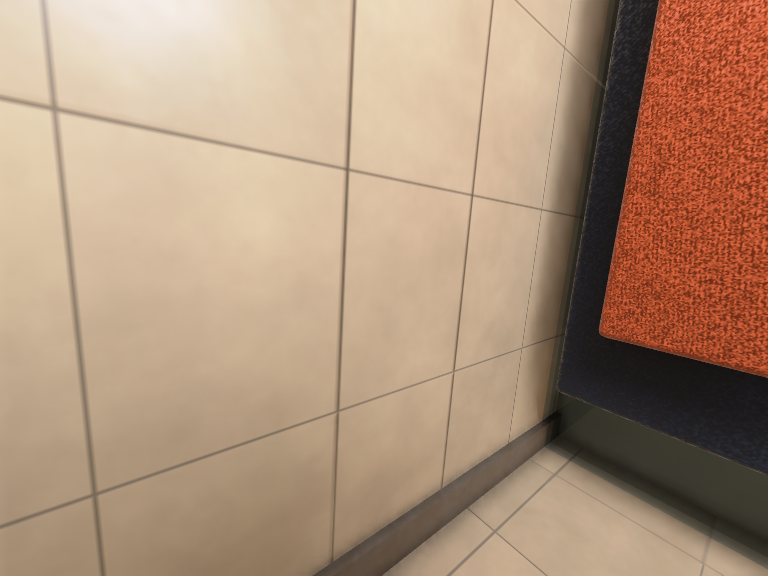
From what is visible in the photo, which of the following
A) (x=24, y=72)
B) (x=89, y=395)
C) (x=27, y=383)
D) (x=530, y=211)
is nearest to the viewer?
(x=24, y=72)

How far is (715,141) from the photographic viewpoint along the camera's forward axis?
52.2 cm

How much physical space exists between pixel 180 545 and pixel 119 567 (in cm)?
5.6

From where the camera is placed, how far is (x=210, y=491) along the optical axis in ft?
1.280

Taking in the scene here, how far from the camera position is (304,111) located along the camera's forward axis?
0.383 metres

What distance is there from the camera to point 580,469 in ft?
3.013

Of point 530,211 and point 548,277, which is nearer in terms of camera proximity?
point 530,211

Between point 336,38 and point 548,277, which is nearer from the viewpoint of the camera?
point 336,38

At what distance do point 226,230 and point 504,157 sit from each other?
0.556 meters

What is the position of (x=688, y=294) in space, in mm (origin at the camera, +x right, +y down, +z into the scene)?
(536, 11, 558)

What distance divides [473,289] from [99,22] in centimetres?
62.3

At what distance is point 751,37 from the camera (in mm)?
486

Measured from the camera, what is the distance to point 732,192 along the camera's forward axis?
0.511m

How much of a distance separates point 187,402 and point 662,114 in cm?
87.5

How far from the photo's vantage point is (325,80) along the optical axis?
1.287 ft

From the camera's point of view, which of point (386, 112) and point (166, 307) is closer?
point (166, 307)

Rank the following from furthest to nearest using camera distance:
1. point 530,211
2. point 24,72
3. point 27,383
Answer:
1. point 530,211
2. point 27,383
3. point 24,72

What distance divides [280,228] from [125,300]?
0.561ft

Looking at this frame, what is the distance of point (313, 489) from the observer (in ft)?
1.603

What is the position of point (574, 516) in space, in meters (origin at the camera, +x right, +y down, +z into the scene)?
(0.456, 0.547, 0.758)

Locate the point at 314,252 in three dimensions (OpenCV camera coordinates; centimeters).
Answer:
(-9.3, -4.7, 42.2)

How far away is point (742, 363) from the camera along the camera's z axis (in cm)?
51.3

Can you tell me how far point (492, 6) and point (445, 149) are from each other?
269mm
